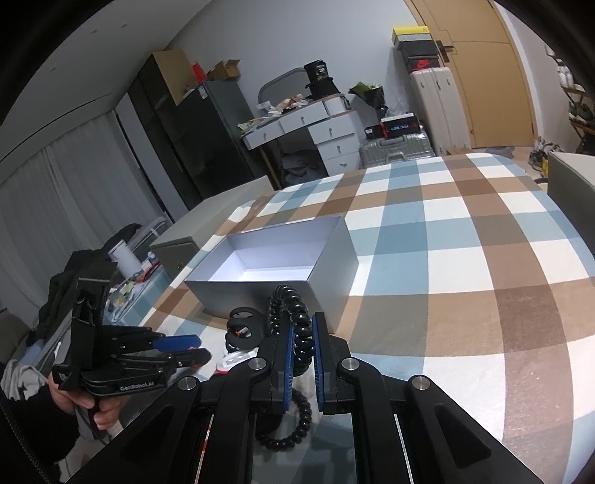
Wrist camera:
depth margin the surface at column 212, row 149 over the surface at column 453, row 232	171cm
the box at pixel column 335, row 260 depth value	20cm
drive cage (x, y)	Drive cage not visible
